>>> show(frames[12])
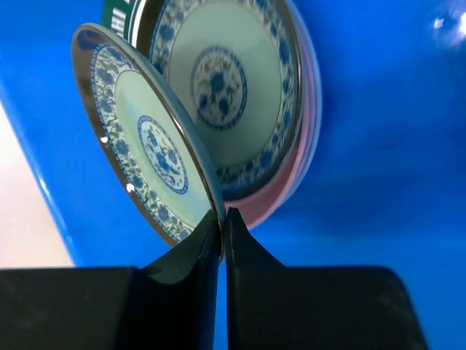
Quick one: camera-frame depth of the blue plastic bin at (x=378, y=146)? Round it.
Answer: 18 cm
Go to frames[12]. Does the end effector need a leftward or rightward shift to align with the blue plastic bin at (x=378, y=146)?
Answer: right
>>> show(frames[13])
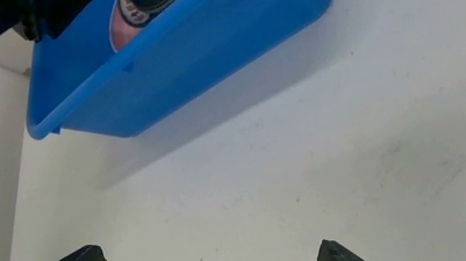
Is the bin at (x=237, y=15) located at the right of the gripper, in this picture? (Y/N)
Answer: Y
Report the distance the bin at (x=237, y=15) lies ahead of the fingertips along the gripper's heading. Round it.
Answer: 28 cm
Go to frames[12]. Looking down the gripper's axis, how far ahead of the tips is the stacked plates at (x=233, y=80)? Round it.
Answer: 8 cm
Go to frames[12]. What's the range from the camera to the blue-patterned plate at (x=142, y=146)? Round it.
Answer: 20 cm
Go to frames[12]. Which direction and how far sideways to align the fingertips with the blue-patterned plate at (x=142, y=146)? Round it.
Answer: left by 6 cm
